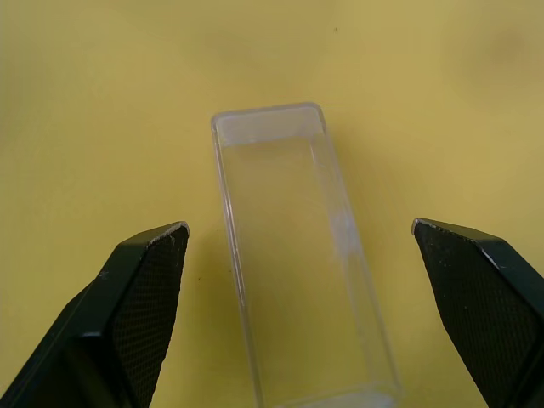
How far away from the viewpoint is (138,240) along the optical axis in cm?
7.7

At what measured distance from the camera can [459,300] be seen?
0.257ft

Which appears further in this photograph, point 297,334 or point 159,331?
point 297,334

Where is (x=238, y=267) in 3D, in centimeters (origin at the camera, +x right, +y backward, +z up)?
(-1.1, -11.2, -2.2)

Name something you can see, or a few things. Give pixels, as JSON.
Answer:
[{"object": "clear cover", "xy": [297, 255]}]

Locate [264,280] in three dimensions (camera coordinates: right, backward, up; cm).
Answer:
(-0.2, -11.1, -2.6)

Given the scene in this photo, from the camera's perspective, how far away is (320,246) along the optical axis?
0.12 meters

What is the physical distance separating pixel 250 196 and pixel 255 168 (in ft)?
0.04

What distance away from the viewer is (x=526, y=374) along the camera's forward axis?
0.196 feet

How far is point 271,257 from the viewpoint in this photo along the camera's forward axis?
0.12 meters

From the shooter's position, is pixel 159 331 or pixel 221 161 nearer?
pixel 159 331

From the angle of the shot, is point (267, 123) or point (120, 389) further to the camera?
point (267, 123)

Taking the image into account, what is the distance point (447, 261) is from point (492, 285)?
0.02m

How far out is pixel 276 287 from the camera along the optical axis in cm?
11.1

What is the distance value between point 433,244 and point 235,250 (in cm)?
6.1

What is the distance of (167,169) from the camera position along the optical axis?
125 millimetres

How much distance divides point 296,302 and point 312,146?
2.37 inches

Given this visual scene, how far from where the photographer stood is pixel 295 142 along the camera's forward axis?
0.13 m
